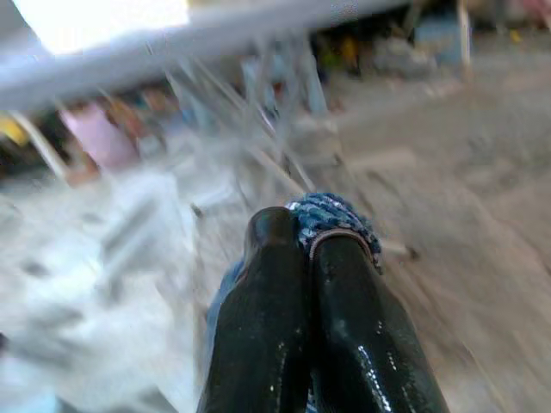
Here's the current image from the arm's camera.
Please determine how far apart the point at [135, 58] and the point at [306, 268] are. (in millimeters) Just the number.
440

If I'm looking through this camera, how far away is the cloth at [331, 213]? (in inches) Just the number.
3

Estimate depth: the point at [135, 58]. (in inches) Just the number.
17

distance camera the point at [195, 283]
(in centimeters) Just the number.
108

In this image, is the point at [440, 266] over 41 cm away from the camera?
Yep

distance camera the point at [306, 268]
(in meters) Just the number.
0.07

